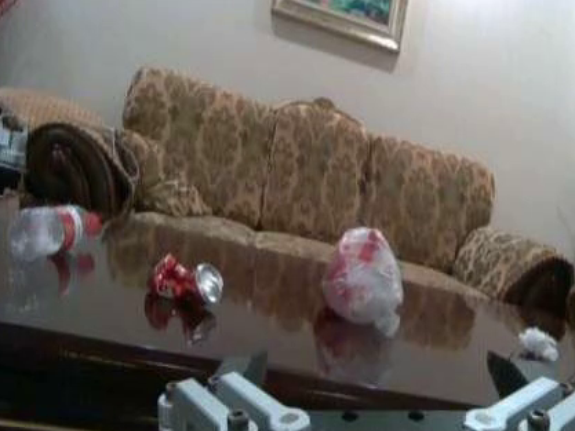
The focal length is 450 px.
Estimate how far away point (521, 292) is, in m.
2.04
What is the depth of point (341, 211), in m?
2.51
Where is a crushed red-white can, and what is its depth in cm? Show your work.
Pixel: (171, 281)
Edge pixels: (152, 271), (222, 289)
Span in pixels = sqrt((222 - 152)**2 + (289 - 271)**2) = 72 px
Real span ~ 11.9 cm
Depth = focal length * real span / span in pixels = 450 * 11.9 / 72 = 74.4 cm
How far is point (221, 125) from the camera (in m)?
2.42
